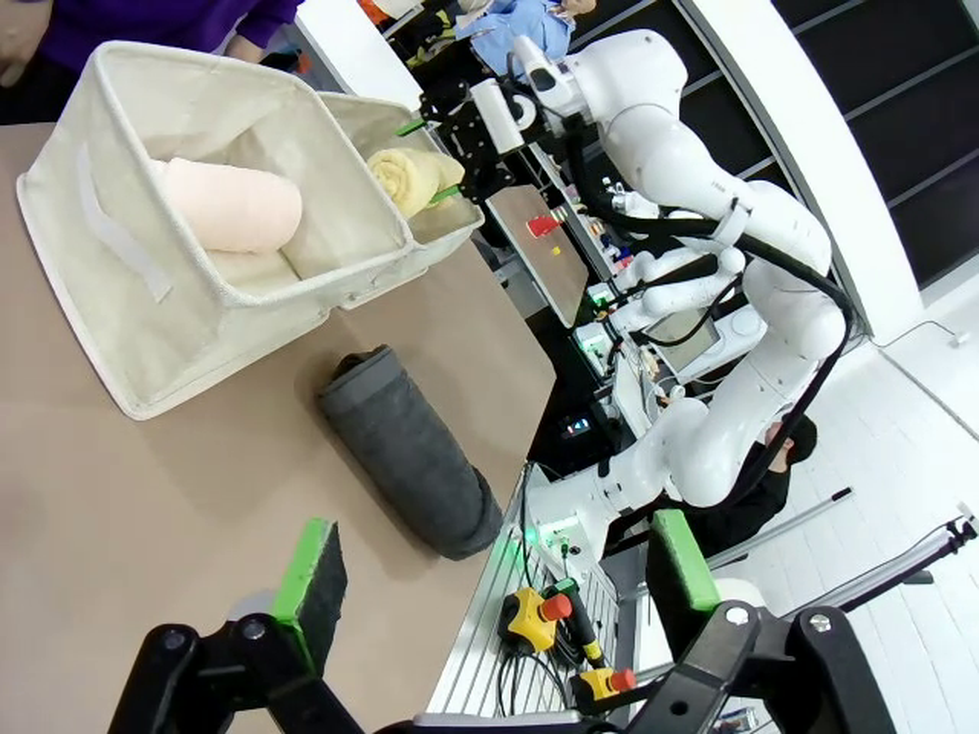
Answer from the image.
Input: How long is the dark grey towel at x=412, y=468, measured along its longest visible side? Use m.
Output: I'd say 0.224 m.
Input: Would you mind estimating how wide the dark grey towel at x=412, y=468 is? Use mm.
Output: I'd put it at 88 mm.
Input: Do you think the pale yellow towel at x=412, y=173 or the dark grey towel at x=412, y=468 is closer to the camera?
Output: Pretty sure it's the dark grey towel.
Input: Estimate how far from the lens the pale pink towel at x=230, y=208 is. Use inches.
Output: I'd say 16.3 in.
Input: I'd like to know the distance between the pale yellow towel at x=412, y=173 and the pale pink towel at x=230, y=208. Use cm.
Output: About 23.1 cm.
